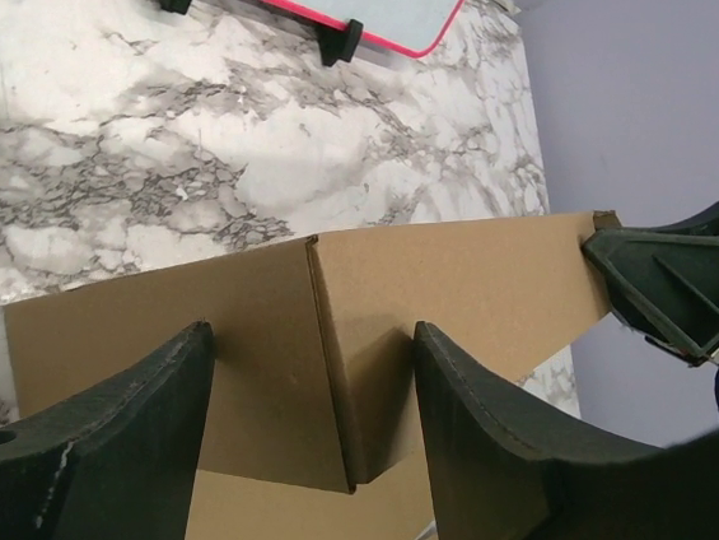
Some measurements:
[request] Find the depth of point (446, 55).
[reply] 62.4 centimetres
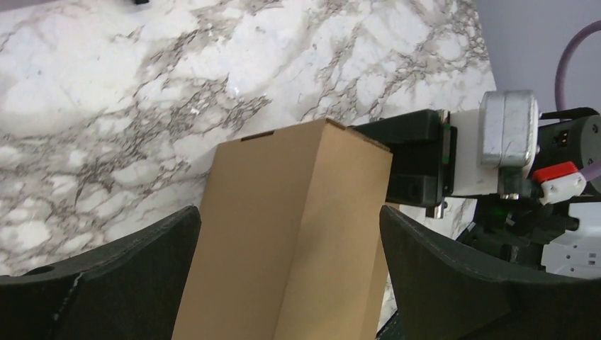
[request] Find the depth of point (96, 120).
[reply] 26.9 centimetres
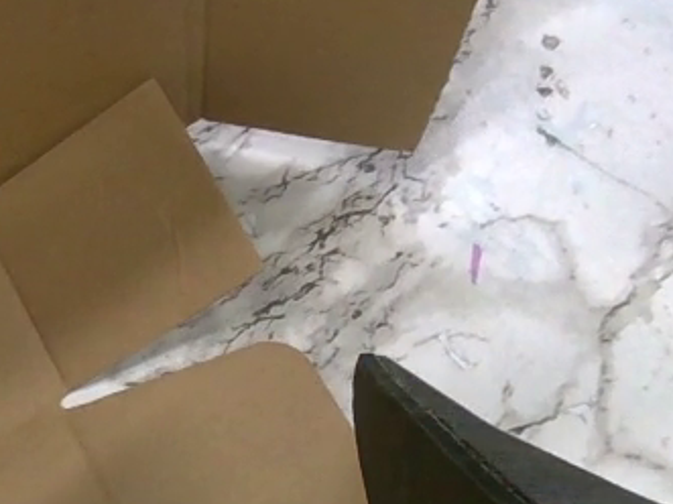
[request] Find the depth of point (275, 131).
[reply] 24.3 centimetres
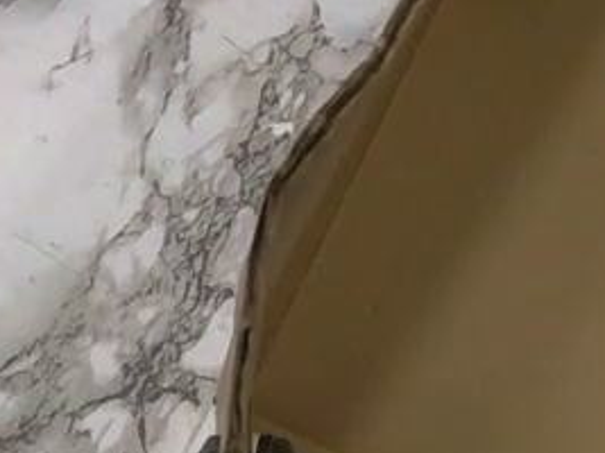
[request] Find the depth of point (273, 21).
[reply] 40.0 centimetres
